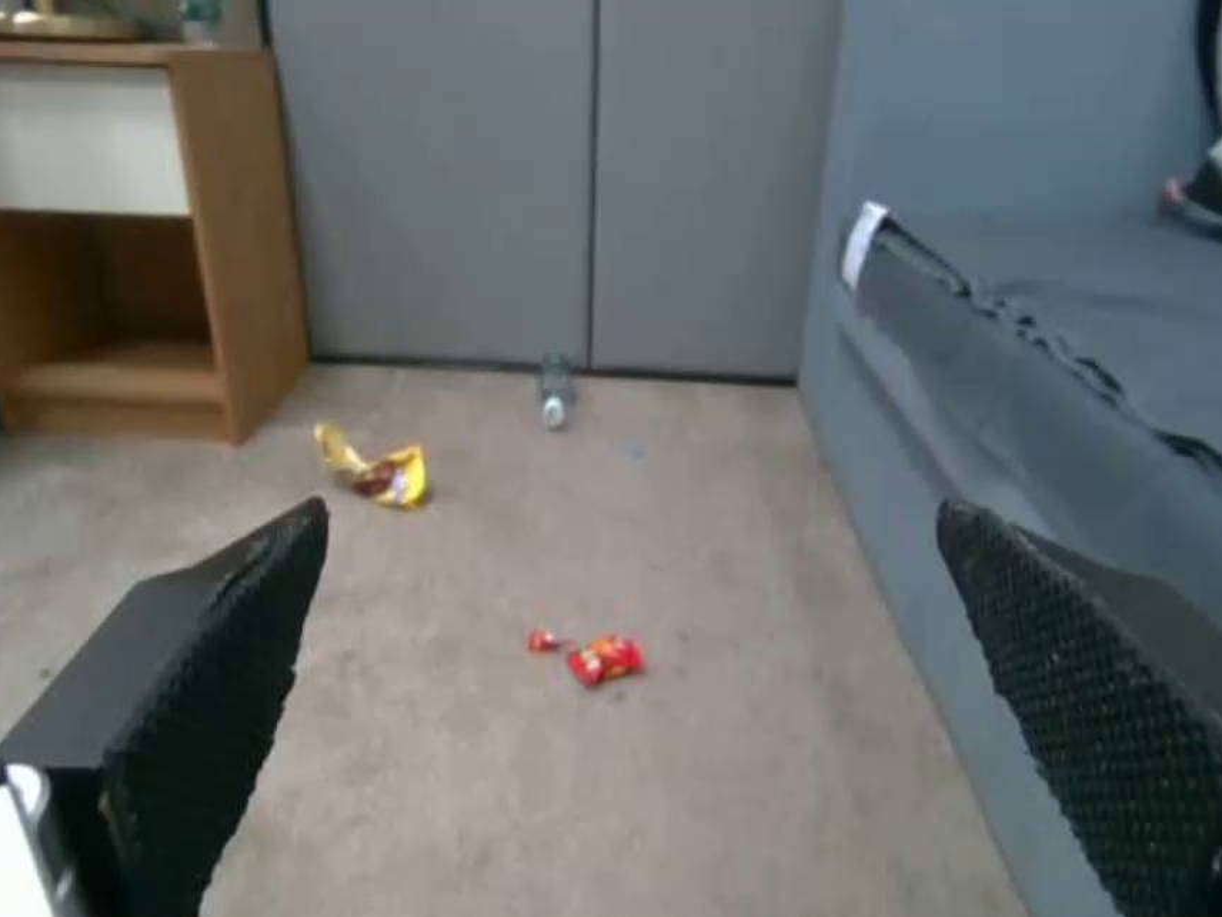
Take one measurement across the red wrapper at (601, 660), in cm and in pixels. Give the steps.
Physical span ~ 7.5 cm
Edges: (573, 670), (638, 648)
Span in the image = sqrt((638 - 573)**2 + (670 - 648)**2) = 69 px
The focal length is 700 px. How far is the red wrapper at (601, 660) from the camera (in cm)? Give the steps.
Depth = focal length * physical span / span in the image = 700 * 7.5 / 69 = 76.1 cm
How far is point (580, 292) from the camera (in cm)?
139.6
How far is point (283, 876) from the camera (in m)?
0.57
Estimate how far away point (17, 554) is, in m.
0.91
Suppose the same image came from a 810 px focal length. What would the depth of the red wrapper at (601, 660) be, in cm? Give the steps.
Depth = focal length * physical span / span in the image = 810 * 7.5 / 69 = 88.0 cm
